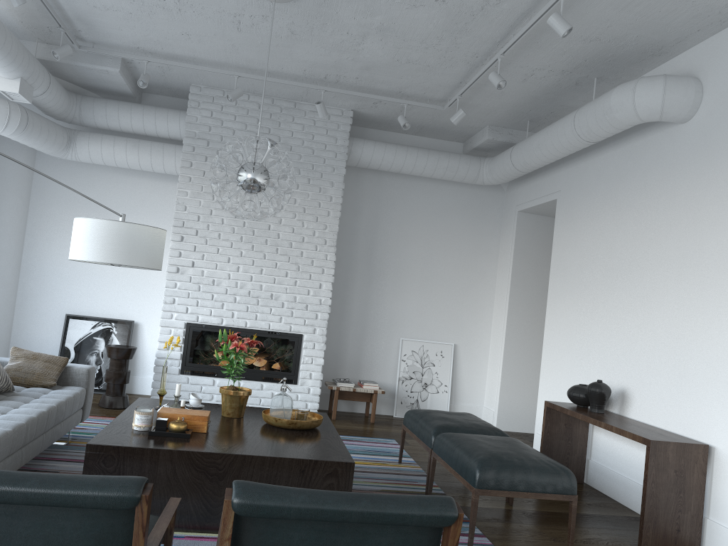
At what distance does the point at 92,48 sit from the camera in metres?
5.50

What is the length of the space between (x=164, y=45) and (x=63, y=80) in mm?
1509

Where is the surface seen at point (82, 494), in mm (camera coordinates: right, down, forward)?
(-698, 550, 1565)

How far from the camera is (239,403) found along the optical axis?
4.00 meters

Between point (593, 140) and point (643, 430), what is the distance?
226 centimetres

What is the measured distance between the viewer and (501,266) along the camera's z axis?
732 cm

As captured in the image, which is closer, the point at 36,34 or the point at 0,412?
the point at 0,412

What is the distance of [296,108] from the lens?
6.49m

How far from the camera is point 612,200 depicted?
16.8ft

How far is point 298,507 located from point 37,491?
2.12ft

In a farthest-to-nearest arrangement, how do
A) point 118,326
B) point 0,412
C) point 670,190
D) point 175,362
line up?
point 118,326, point 175,362, point 670,190, point 0,412

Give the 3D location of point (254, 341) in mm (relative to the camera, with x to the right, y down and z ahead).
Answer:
(-709, 443, 4071)

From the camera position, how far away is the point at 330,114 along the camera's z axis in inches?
258

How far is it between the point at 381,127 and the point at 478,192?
1.37 metres

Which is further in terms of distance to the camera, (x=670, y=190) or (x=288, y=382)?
(x=288, y=382)

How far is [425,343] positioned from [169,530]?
197 inches

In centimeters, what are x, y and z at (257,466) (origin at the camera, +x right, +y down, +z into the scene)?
(-53, 96, 313)

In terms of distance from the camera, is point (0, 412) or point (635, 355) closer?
point (0, 412)

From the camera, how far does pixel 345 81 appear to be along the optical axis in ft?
19.0

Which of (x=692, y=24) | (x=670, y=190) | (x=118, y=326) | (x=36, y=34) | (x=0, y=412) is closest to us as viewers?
(x=0, y=412)

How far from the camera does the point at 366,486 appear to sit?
165 inches

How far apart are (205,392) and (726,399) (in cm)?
451

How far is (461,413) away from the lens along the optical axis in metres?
4.77
